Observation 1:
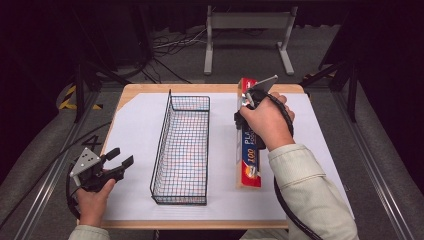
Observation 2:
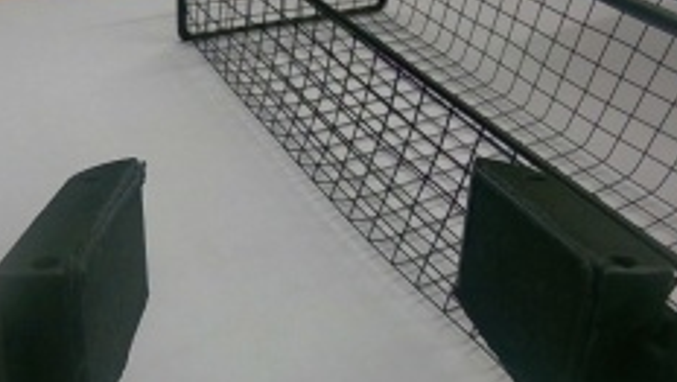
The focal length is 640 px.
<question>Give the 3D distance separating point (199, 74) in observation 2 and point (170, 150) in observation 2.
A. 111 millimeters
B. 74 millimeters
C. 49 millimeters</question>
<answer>B</answer>
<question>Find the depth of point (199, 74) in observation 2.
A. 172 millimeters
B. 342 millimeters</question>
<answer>B</answer>
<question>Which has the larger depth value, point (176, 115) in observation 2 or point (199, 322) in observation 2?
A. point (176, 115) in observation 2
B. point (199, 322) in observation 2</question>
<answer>A</answer>
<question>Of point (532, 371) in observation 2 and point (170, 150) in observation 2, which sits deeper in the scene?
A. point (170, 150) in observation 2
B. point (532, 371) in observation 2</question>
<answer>A</answer>
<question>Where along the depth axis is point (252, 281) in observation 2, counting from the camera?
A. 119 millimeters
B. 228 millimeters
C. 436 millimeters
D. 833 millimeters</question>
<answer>B</answer>
